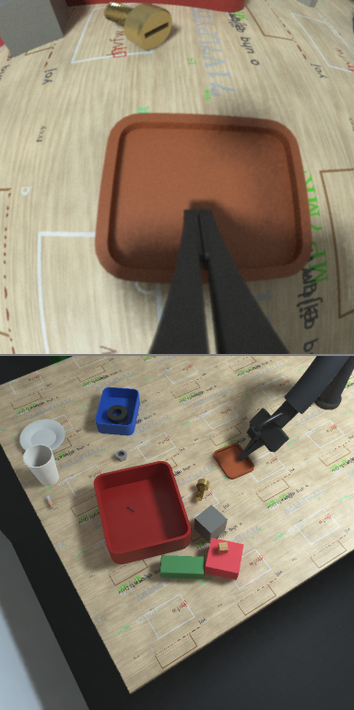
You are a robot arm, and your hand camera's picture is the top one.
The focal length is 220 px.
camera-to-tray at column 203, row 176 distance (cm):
12.4
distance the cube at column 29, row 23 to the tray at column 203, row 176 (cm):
21.9
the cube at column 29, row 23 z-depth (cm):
14.5
